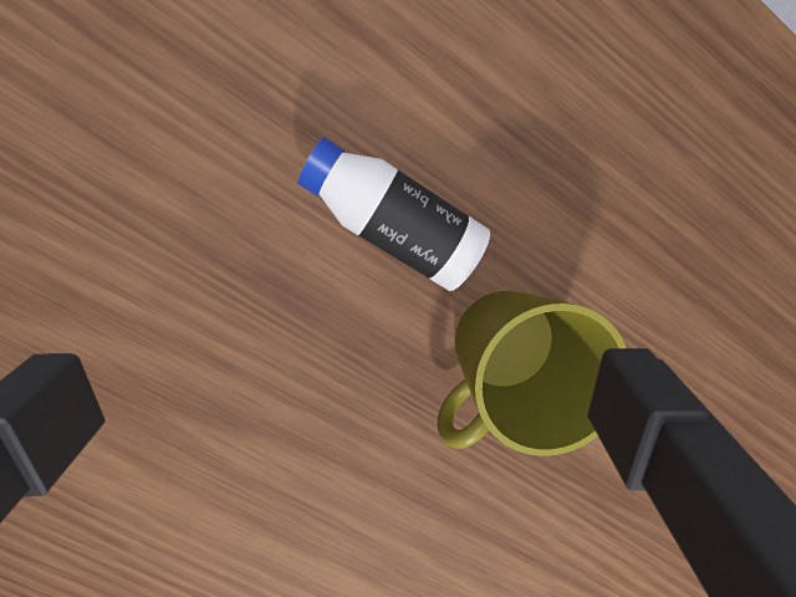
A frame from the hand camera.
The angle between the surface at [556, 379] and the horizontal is 84 deg.
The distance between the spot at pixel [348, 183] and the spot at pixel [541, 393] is 17.8 cm.
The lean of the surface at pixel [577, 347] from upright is 6 deg.
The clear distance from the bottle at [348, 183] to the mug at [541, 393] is 2.2 cm.
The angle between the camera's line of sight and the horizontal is 77 deg.
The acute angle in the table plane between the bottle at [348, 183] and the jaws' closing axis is 32 deg.
